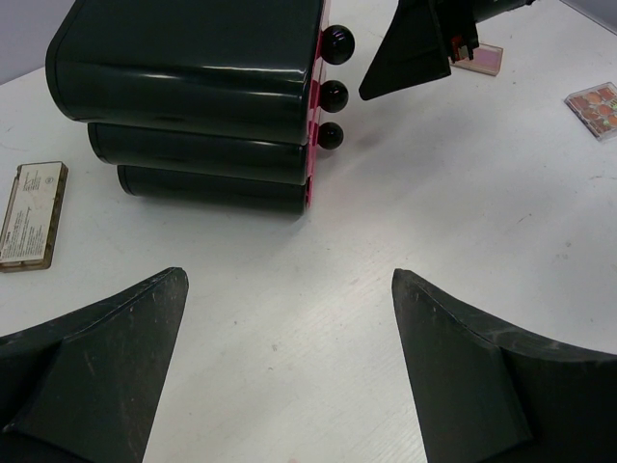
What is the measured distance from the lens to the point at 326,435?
327 mm

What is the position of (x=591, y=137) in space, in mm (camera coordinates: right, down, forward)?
(359, -121, 463)

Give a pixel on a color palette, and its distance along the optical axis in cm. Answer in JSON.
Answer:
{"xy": [598, 104], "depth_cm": 47.8}

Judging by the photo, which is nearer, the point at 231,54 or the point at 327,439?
the point at 231,54

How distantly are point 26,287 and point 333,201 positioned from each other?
0.332 m

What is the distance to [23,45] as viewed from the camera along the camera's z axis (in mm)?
482

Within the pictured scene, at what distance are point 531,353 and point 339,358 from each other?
30.2 cm

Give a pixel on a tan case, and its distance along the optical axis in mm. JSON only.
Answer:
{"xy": [34, 214], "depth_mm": 404}

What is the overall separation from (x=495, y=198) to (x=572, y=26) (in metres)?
0.338

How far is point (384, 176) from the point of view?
439 mm

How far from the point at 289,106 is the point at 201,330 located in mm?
224

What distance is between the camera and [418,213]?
418mm

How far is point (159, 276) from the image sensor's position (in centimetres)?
13.2

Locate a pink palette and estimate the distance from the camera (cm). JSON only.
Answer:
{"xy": [482, 60], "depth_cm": 51.2}

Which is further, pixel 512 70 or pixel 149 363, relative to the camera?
pixel 512 70

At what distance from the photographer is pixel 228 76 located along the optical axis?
267mm

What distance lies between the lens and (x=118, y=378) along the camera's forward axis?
97mm

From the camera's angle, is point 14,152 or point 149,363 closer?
point 149,363

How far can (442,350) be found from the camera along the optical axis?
3.85 inches

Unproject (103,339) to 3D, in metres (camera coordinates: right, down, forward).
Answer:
(-0.047, 0.025, 0.090)
